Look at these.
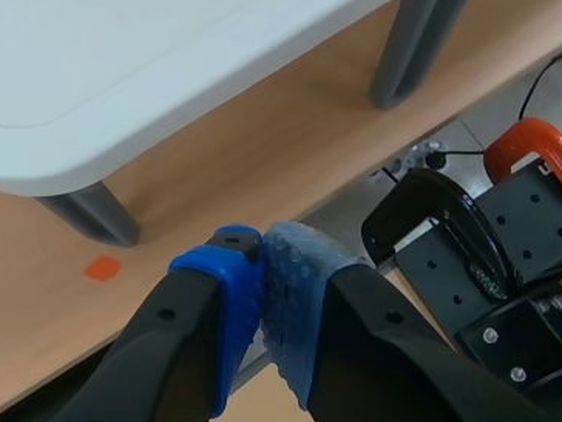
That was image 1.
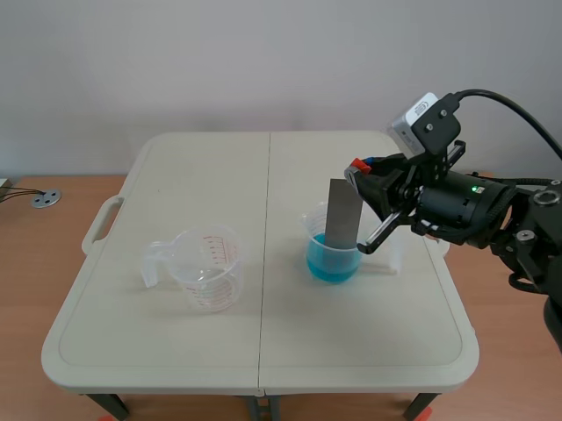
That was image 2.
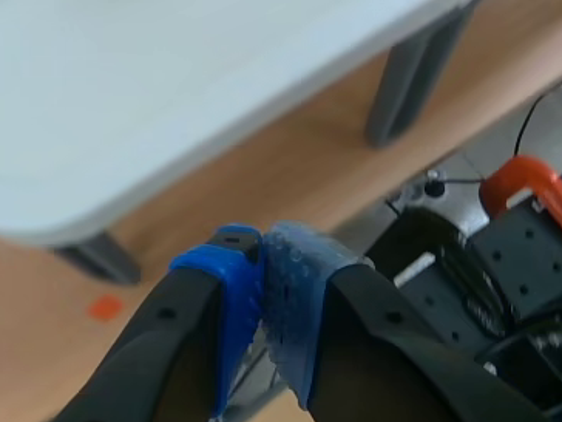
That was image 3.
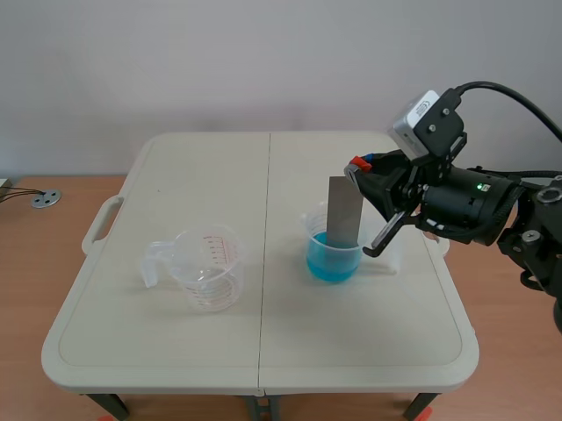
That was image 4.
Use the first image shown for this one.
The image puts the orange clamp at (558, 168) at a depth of 18 inches.
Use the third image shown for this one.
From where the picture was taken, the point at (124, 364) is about 3 inches away.
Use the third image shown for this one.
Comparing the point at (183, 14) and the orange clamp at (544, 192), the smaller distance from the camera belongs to the point at (183, 14).
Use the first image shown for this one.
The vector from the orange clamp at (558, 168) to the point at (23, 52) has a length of 15 inches.
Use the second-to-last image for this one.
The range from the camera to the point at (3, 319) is 18 inches.
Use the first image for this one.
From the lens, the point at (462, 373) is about 3 inches away.
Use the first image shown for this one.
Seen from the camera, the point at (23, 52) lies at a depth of 10 inches.
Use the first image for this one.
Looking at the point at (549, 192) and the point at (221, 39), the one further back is the point at (549, 192).
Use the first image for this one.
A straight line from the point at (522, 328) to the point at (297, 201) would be 7 inches long.
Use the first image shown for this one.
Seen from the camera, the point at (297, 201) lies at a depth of 19 inches.
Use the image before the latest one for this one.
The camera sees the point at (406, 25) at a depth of 12 inches.
